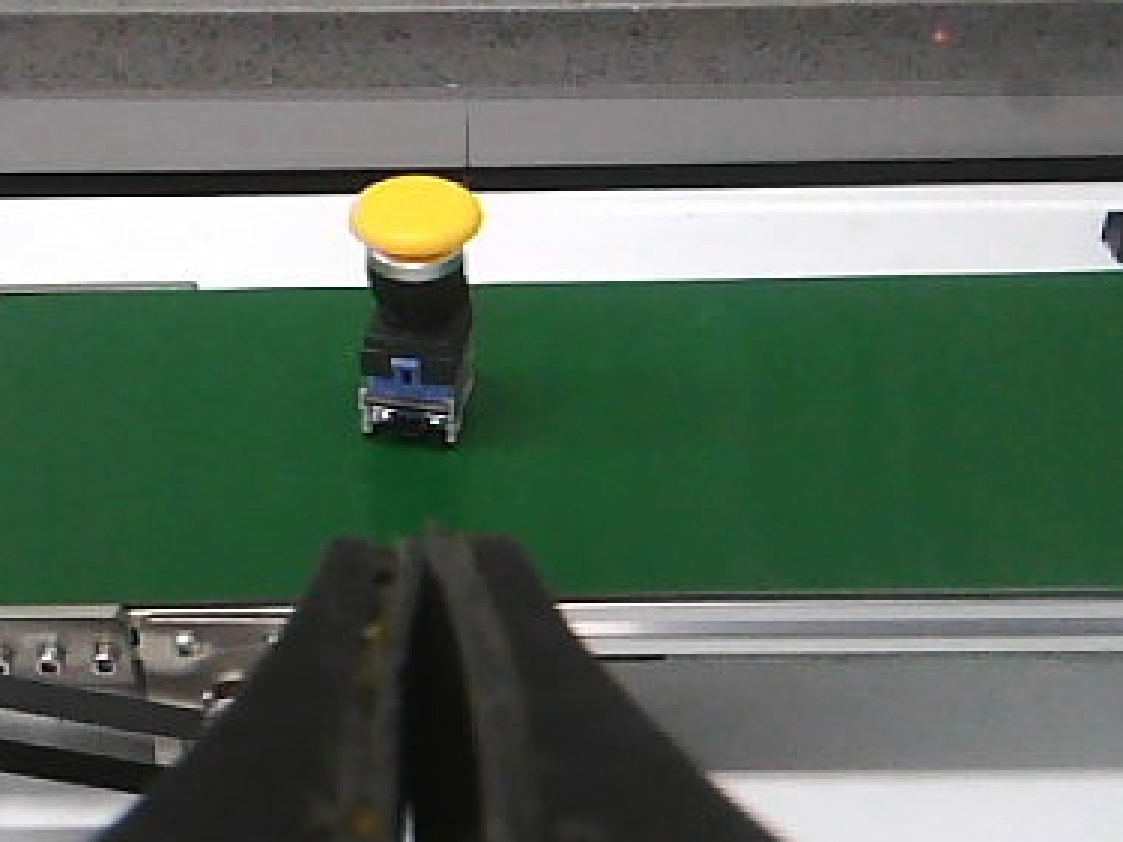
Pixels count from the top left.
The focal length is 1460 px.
Is the yellow button seen at <410, 216> more than 50 mm wide, edge to edge? Write 1 for yes and 0 for no.
0
Could you estimate how far the yellow button seen at <410, 216> is from the camera (mm)? Use a full sentence.
The distance from the camera to the yellow button seen at <410, 216> comes out to 414 mm.
